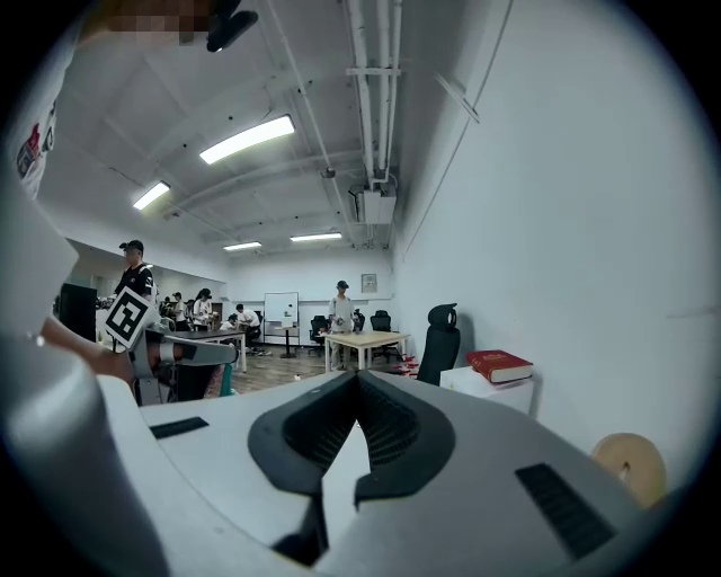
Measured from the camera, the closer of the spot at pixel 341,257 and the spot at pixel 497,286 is the spot at pixel 497,286.
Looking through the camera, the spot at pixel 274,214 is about three hundred eighty-two centimetres away.
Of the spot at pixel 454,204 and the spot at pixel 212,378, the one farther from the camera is the spot at pixel 454,204.
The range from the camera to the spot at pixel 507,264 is sixty-two centimetres.
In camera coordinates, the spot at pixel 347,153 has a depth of two hundred twenty-one centimetres.
